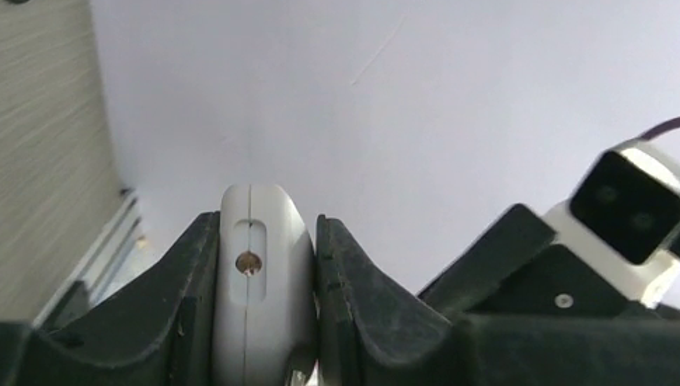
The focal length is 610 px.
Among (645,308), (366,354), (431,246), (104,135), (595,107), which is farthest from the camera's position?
(431,246)

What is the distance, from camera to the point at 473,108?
0.78m

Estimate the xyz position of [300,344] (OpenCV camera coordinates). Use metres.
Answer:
(-0.007, 0.027, 0.112)

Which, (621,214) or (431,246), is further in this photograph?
(431,246)

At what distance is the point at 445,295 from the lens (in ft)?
0.81

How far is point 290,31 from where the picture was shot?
72.4cm

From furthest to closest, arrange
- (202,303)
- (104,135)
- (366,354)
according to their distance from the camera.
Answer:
1. (104,135)
2. (202,303)
3. (366,354)

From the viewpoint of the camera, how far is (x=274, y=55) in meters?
0.73

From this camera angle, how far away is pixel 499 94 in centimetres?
77.1

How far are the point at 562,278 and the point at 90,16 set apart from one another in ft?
1.97

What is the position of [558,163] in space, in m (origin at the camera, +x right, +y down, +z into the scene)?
(0.279, -0.039, 0.811)

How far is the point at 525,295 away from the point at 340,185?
0.55 meters

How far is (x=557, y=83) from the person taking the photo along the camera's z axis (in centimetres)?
76.9

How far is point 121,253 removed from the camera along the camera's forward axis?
749 mm

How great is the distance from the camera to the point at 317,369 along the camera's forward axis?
0.12 m

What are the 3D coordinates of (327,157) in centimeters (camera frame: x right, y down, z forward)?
(-1.8, -4.6, 79.1)

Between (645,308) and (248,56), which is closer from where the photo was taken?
(645,308)

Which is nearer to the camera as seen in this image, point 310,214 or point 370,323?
point 370,323

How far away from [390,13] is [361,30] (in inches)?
1.57

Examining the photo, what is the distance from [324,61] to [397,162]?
16.4cm

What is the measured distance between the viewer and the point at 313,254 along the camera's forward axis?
12.9 centimetres

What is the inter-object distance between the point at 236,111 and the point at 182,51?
0.329 feet

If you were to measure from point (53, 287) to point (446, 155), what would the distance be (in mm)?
494
